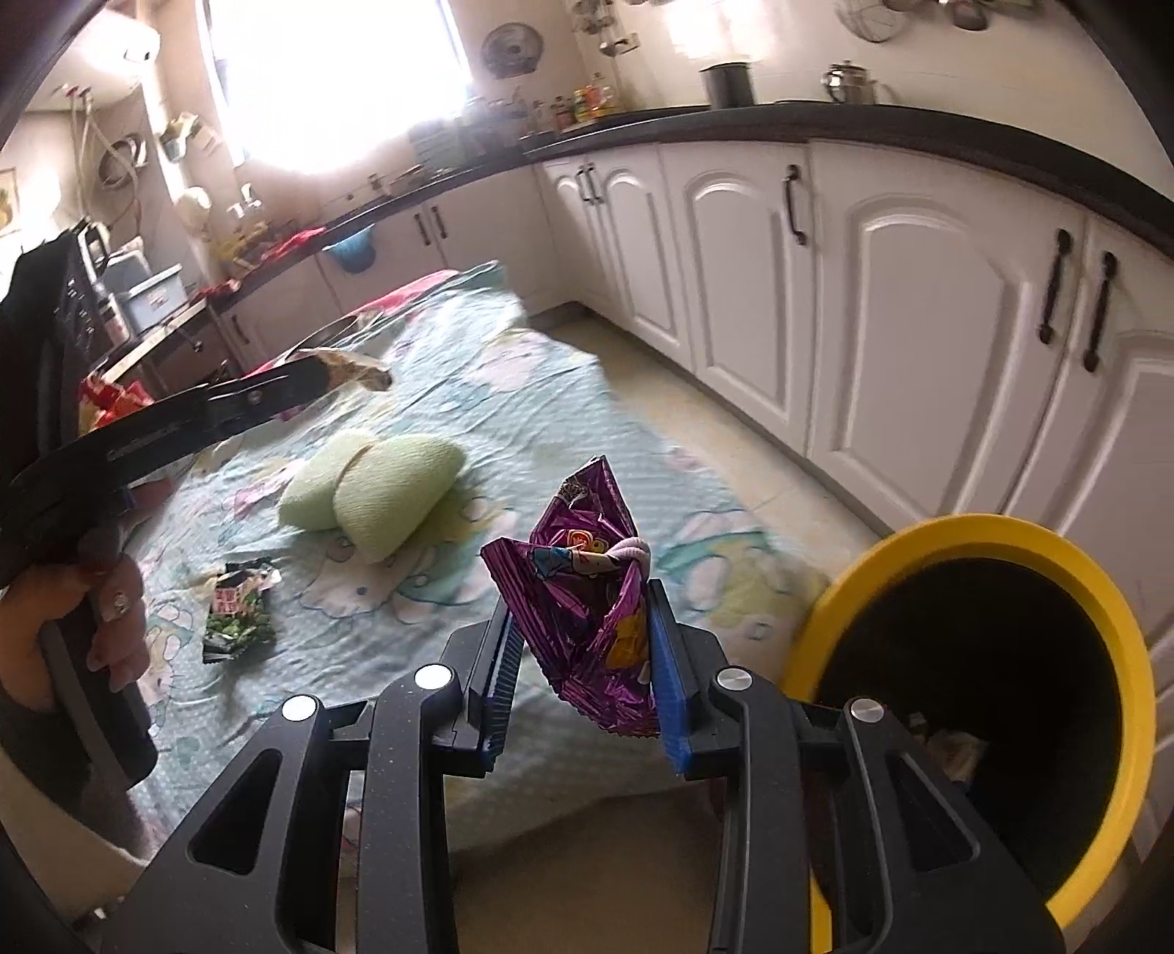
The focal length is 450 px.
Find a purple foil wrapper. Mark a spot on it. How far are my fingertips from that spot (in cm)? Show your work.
Where the fingertips would meet: at (586, 606), depth ≈ 12.9 cm
Purple foil wrapper: at (577, 604), depth ≈ 11.0 cm
Ahead = object depth − fingertip depth = 11.0 − 12.9 = -1.9 cm
Right of the fingertips ≈ -0.3 cm
Down from the fingertips ≈ -0.6 cm
Total distance = √(ahead² + right² + down²) = √((-1.9)² + (-0.3)² + (-0.6)²) = 2.0 cm
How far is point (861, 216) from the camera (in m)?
0.427
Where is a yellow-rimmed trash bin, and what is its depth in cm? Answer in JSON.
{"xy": [931, 610], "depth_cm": 22.3}
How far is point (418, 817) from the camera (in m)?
0.045
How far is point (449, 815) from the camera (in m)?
0.129
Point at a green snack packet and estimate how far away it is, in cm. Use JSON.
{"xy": [238, 617], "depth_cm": 20.5}
